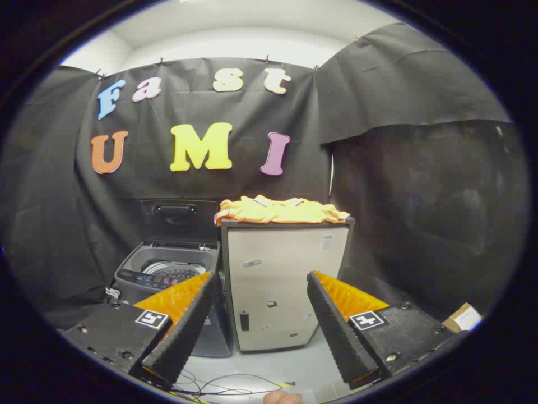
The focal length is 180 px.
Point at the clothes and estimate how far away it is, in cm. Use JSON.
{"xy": [280, 210], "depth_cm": 54.5}
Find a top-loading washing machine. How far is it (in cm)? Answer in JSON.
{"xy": [165, 269], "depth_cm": 64.5}
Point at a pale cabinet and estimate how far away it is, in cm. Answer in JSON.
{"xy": [283, 286], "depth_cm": 51.3}
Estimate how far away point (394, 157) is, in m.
0.588
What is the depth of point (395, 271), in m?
0.591
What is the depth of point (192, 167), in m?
0.953
